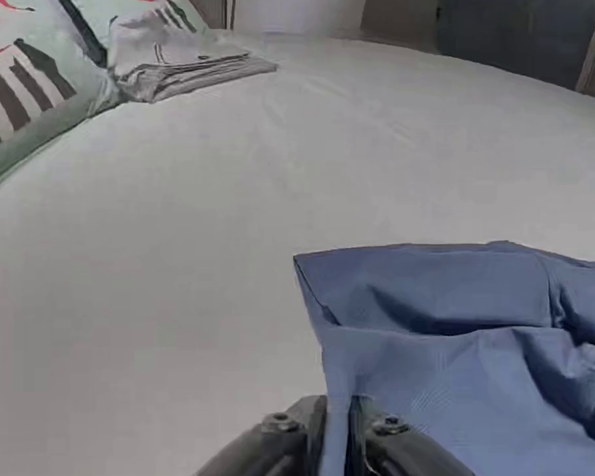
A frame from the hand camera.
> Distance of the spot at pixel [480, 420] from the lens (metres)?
It's about 0.181 metres away.
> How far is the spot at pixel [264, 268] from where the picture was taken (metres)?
Roughly 0.309 metres from the viewpoint.
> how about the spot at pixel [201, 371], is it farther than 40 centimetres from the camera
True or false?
False.
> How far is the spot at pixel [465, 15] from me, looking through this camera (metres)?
Looks like 2.203 metres.
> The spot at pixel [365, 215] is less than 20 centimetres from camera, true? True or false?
False.
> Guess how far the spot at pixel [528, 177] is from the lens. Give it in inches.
The spot at pixel [528, 177] sits about 18.2 inches away.
